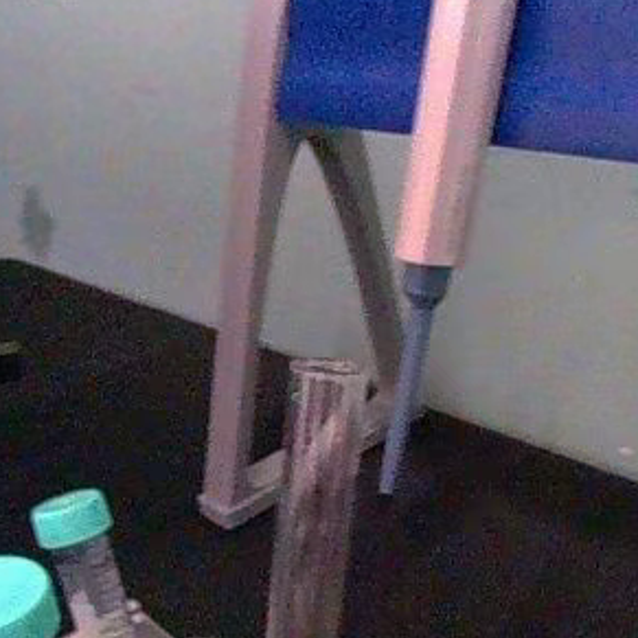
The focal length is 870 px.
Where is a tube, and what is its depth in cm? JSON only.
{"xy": [312, 568], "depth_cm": 20.6}
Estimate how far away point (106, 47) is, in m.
0.667
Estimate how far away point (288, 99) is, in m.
0.388
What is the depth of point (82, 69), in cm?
69.9
